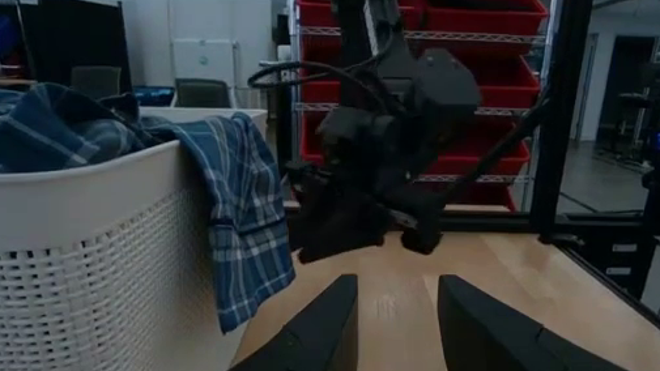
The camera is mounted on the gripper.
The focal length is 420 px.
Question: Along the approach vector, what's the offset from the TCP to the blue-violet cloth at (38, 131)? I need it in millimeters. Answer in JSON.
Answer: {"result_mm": 86}

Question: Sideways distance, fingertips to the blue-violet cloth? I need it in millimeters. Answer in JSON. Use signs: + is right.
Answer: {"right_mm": -151}

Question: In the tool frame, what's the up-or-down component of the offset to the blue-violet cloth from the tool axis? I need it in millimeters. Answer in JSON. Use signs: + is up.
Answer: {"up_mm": 31}

